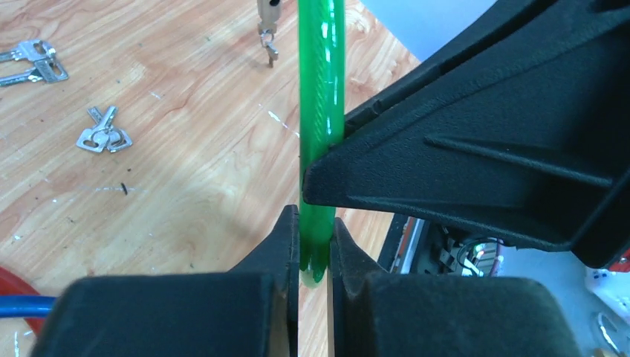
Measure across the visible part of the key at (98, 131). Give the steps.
True span: about 4.0 cm
Opposite edges: (87, 149), (115, 107)
Apparent span = sqrt((115 - 87)^2 + (149 - 107)^2) = 50 px
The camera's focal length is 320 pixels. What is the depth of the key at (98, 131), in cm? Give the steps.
Depth = focal length * true span / apparent span = 320 * 4.0 / 50 = 25.6 cm
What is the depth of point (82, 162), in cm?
23.4
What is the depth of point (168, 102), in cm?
28.4
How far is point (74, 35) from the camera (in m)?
0.261
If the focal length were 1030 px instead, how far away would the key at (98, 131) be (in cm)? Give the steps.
Depth = focal length * true span / apparent span = 1030 * 4.0 / 50 = 82.4 cm
